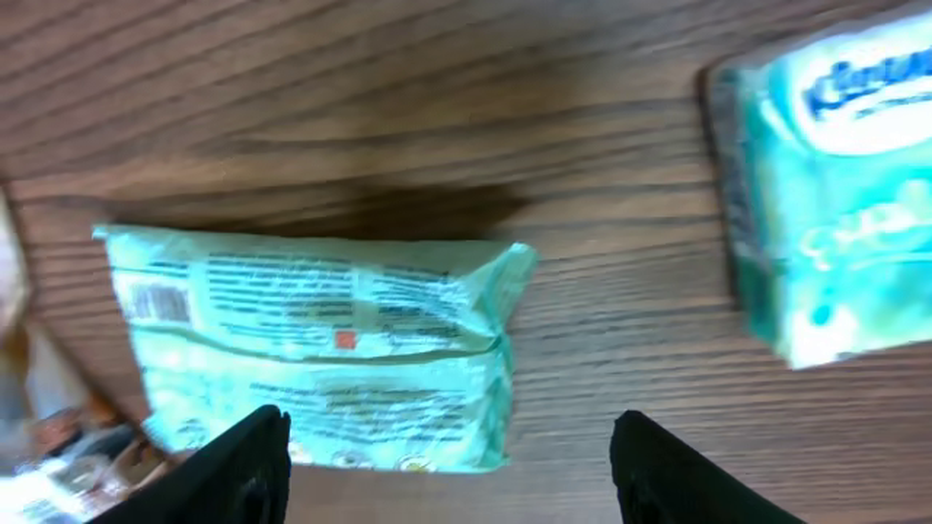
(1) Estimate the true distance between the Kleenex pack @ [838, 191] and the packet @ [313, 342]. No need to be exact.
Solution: 13 centimetres
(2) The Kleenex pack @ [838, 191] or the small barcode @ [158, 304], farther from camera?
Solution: the small barcode
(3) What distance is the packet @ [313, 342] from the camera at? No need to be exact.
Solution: 13 centimetres
